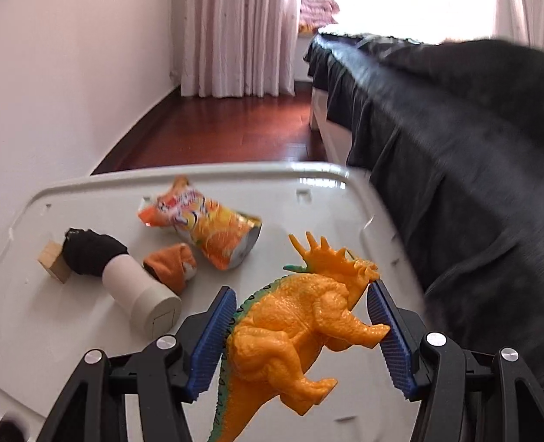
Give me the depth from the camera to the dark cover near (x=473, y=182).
0.185 meters
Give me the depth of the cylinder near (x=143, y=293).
0.207 meters
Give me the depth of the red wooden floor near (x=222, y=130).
1.363 meters
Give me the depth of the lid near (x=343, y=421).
0.162 meters
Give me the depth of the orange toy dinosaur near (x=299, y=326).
0.092 meters
